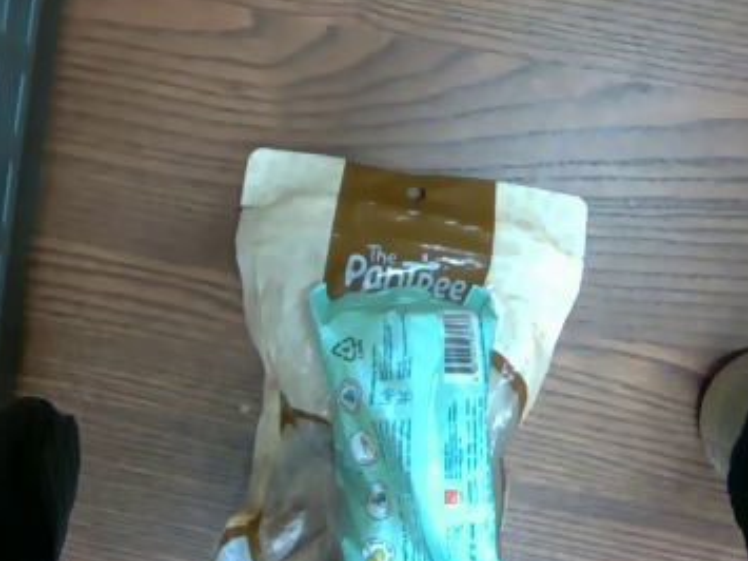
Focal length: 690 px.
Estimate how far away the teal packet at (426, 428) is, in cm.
26.9
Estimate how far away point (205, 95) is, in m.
0.317
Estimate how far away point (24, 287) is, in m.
0.313
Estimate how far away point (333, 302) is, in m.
0.275
